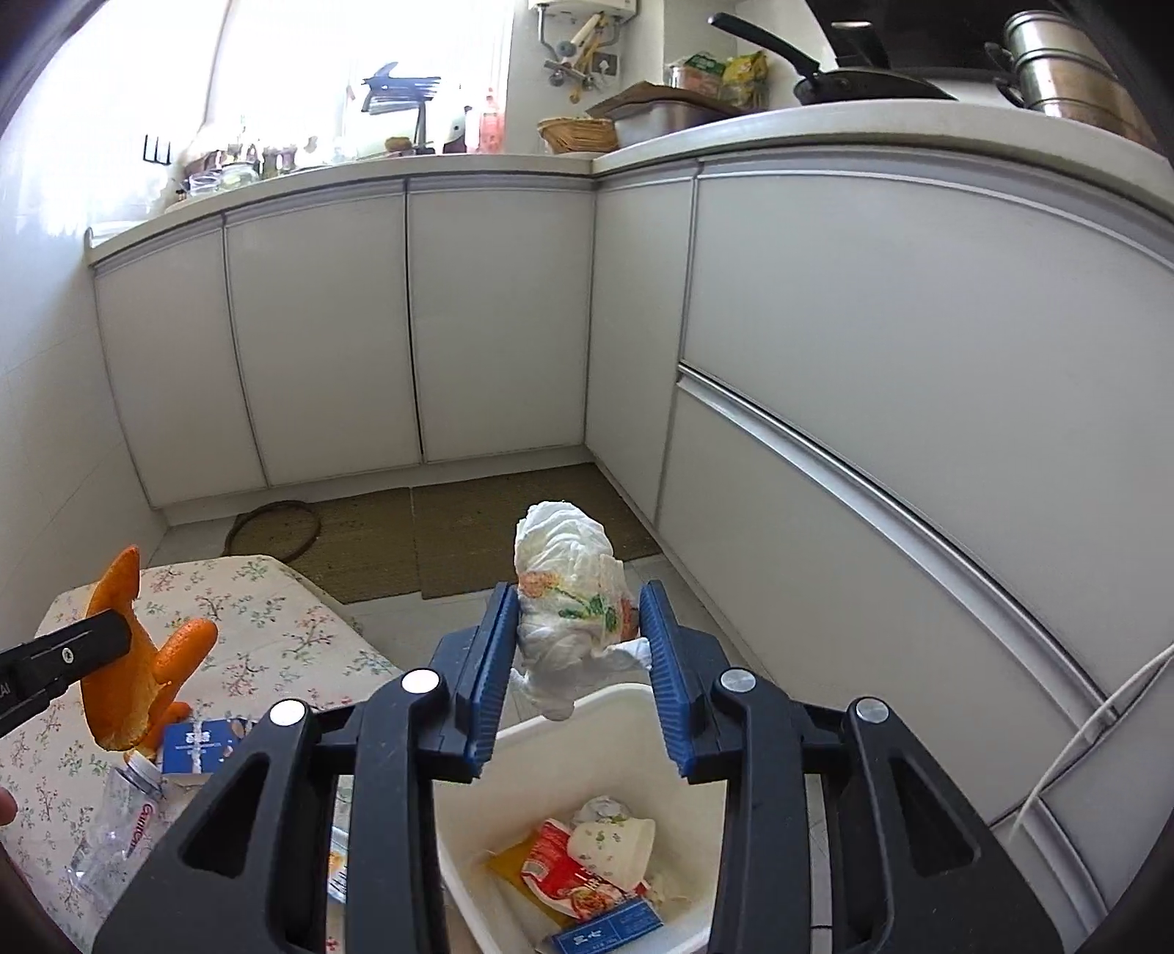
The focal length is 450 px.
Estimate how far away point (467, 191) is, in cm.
75.0
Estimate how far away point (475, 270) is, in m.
0.843
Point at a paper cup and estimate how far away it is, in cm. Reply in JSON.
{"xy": [617, 845], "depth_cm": 35.8}
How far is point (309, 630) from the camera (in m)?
0.391
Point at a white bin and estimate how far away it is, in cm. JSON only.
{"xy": [588, 712], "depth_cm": 34.1}
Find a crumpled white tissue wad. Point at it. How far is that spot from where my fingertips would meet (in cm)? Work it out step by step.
Where the fingertips would meet: pixel (582, 610), depth ≈ 12.9 cm
Crumpled white tissue wad: pixel (569, 595), depth ≈ 11.1 cm
Forward = object depth - fingertip depth = 11.1 - 12.9 = -1.8 cm
Right of the fingertips ≈ -0.3 cm
Down from the fingertips ≈ -0.9 cm
Distance = sqrt(forward^2 + right^2 + down^2) = sqrt((-1.8)^2 + (-0.3)^2 + (-0.9)^2) = 2.0 cm
